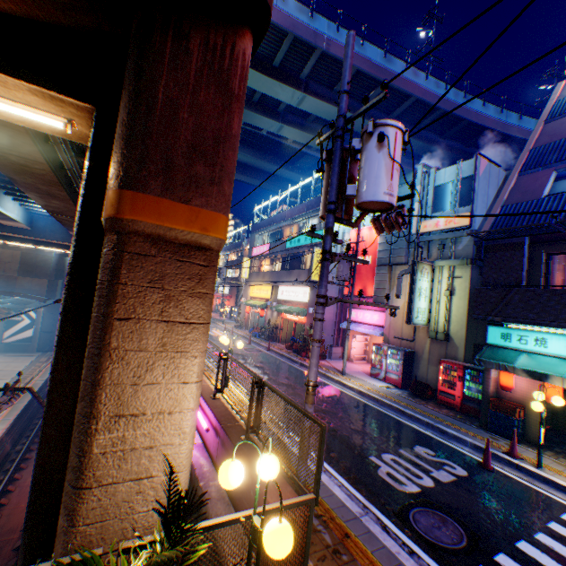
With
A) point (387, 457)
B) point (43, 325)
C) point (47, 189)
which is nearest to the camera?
point (387, 457)

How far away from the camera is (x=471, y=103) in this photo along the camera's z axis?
1162 inches

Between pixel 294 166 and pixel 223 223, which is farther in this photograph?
pixel 294 166

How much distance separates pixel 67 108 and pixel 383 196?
207 inches

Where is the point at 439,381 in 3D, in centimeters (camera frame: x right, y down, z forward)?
(762, 479, 1397)

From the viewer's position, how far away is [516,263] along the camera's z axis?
10176mm

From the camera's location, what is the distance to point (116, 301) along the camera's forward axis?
11.3 feet

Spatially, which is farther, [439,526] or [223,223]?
[439,526]

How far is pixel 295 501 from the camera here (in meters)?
3.80

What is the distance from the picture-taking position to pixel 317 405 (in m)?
12.1

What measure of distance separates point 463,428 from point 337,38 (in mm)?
28937

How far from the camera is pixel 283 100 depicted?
27636 mm

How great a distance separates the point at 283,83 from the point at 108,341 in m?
28.9

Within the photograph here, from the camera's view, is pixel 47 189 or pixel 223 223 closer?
pixel 223 223

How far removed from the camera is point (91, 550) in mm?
2340

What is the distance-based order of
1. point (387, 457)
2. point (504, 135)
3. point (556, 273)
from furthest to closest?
1. point (504, 135)
2. point (556, 273)
3. point (387, 457)

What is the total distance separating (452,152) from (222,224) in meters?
38.4

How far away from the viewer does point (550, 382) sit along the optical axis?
360 inches

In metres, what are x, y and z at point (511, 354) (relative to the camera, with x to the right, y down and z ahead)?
(8.42, 2.64, 10.60)

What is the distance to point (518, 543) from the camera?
576 cm

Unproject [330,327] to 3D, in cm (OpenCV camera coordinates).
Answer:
(366, 345, 2213)

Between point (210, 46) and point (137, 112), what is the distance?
1416 mm

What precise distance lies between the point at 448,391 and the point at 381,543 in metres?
10.3
